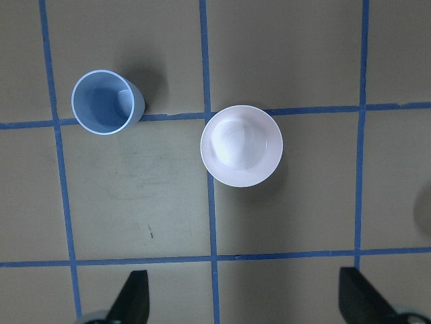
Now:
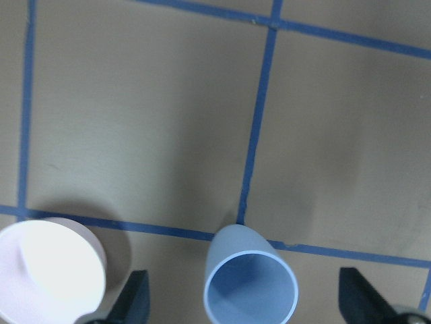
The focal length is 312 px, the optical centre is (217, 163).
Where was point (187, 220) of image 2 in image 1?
[324, 99]
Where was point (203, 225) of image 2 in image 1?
[336, 101]
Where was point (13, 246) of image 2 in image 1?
[211, 136]
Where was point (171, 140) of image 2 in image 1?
[305, 42]
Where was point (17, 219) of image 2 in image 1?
[206, 121]
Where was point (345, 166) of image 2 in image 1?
out of view
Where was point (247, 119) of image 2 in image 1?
[358, 15]
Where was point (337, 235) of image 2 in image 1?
out of view
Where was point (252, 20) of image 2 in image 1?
out of view
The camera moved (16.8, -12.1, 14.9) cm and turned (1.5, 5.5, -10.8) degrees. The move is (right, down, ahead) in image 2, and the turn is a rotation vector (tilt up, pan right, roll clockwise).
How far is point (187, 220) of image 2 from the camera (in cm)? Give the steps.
In image 1: (324, 99)
Lens distortion: small
With the camera's turn undone = (324, 99) rotated by (-1.5, -5.5, 10.8) degrees = (300, 127)
Disparity in x = 300 − 187 = 113 px
Pixels from centre = 300 − 217 = 83 px
Depth = (focal length × move right − pixels from centre × move ahead) / disparity = (312 × 16.8 − 83 × 14.9) / 113 = (5241.6 − 1236.7) / 113 = 4004.9 / 113 = 35.4 cm
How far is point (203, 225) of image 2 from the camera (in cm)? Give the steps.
In image 1: (336, 101)
Lens distortion: small
With the camera's turn undone = (336, 101) rotated by (-1.5, -5.5, 10.8) degrees = (311, 131)
Disparity in x = 311 − 203 = 108 px
Pixels from centre = 311 − 217 = 94 px
Depth = (focal length × move right − pixels from centre × move ahead) / disparity = (312 × 16.8 − 94 × 14.9) / 108 = (5241.6 − 1400.6) / 108 = 3841 / 108 = 35.6 cm
